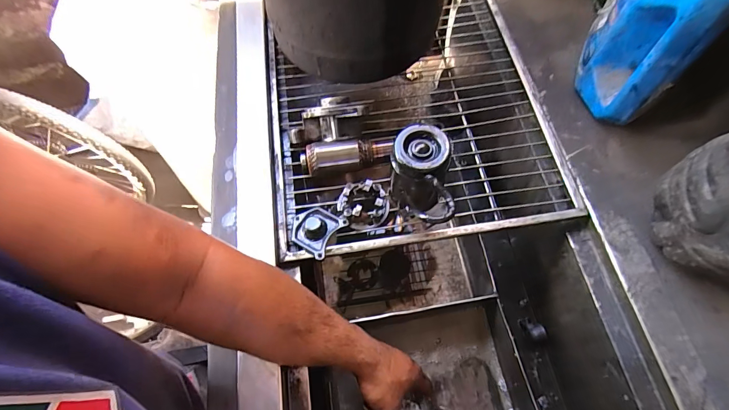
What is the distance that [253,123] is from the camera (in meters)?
0.81

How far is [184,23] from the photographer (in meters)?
1.00

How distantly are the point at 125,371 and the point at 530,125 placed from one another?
23.44 inches

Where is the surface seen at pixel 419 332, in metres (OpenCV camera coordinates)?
(0.088, 0.205, 0.596)

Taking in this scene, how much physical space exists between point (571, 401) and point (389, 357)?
12.44 inches

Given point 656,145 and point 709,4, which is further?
point 656,145

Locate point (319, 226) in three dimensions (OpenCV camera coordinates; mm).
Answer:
(-62, 29, 503)

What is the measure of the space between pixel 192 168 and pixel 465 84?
44.24 inches

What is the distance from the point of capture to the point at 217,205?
52.4 centimetres

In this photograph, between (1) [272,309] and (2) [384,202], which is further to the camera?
(2) [384,202]

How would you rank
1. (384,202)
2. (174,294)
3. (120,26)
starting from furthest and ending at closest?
(120,26) > (384,202) > (174,294)

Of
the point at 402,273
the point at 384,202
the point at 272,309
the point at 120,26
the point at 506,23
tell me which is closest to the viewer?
the point at 272,309

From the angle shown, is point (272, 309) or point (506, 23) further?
point (506, 23)

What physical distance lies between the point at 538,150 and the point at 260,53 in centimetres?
53.8

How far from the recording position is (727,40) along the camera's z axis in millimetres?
546

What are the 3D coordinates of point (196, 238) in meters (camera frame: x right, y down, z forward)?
(-0.148, 0.030, 0.327)

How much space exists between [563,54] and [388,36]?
1.045ft

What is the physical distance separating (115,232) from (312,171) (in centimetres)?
30.2

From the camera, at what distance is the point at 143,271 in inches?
11.24

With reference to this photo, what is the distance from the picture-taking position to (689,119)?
55.8 cm

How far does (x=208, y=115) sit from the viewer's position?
4.065ft

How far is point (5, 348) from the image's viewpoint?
197 mm

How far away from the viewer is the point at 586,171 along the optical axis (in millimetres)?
537
